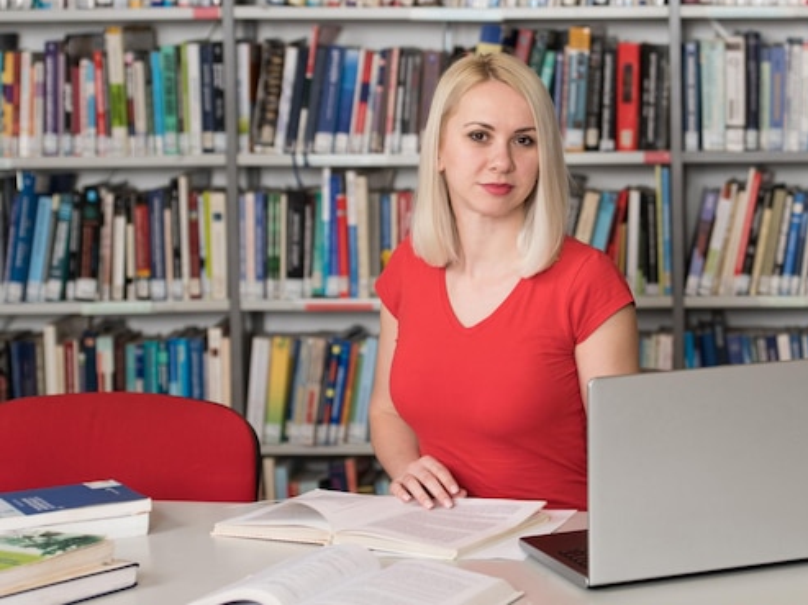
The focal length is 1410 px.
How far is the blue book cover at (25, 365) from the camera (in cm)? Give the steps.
Edges: (23, 333), (23, 396)
True size ≈ 15.8 cm
Size in the image = 396 - 333 = 63 px
Depth = focal length × true size / size in the image = 1410 × 15.8 / 63 = 353.6 cm
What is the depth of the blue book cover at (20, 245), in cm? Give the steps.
Edges: (29, 172), (13, 302)
True size ≈ 32.2 cm
Size in the image = √((29 - 13)² + (302 - 172)²) = 131 px
Depth = focal length × true size / size in the image = 1410 × 32.2 / 131 = 346.6 cm
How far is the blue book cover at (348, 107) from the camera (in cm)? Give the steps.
Edges: (354, 48), (341, 153)
True size ≈ 26.0 cm
Size in the image = √((354 - 341)² + (153 - 48)²) = 106 px
Depth = focal length × true size / size in the image = 1410 × 26.0 / 106 = 345.8 cm
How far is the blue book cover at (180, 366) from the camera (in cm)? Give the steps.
Edges: (178, 336), (179, 395)
True size ≈ 14.9 cm
Size in the image = √((179 - 178)² + (395 - 336)²) = 59 px
Depth = focal length × true size / size in the image = 1410 × 14.9 / 59 = 356.1 cm
